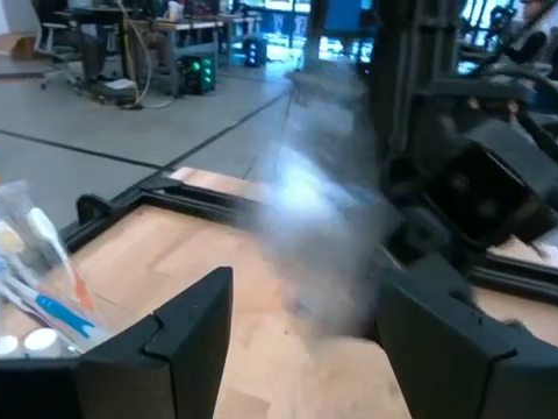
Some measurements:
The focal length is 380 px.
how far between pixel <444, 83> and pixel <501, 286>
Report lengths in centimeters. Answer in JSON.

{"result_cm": 40.6}

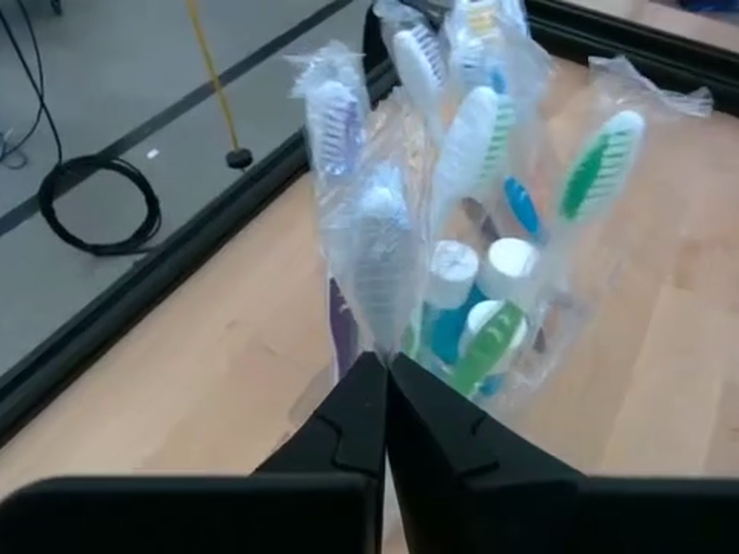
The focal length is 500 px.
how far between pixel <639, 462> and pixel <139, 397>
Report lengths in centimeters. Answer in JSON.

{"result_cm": 26.2}

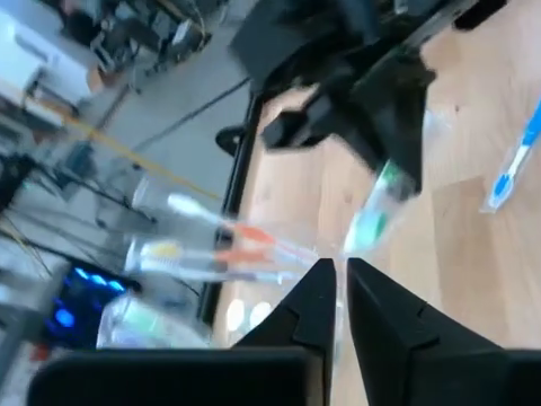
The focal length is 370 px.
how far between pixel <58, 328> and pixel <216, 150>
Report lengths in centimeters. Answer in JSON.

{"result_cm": 146.3}

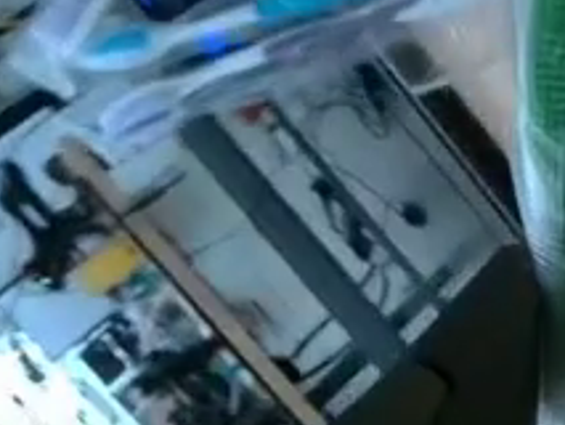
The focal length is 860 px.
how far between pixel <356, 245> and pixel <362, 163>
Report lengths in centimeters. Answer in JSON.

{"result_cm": 31.0}

